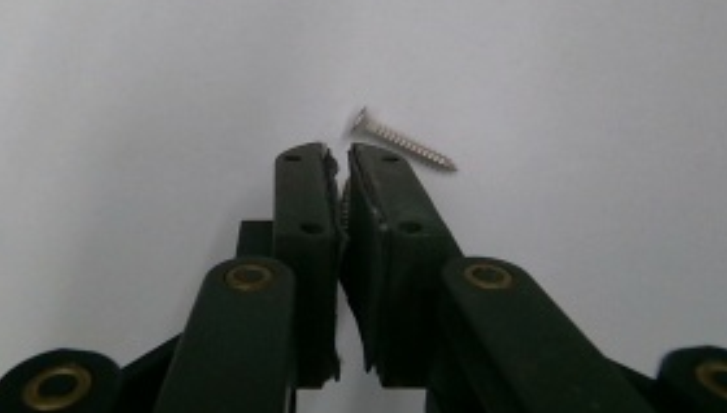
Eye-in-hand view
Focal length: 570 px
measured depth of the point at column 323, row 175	0.10 metres
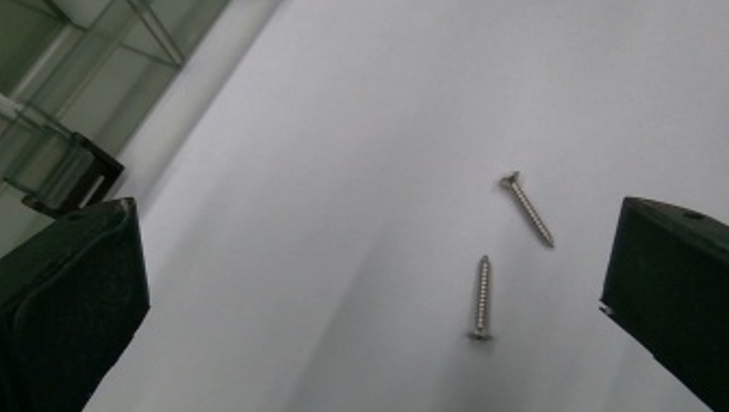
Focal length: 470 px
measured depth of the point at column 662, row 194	0.14 metres
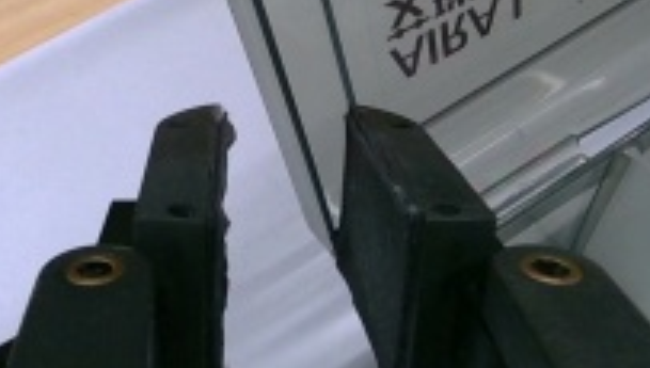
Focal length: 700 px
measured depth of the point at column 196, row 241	0.08 metres
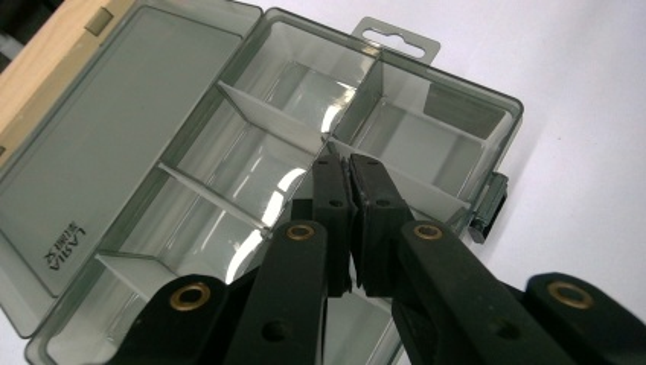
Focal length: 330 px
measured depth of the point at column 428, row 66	0.15 metres
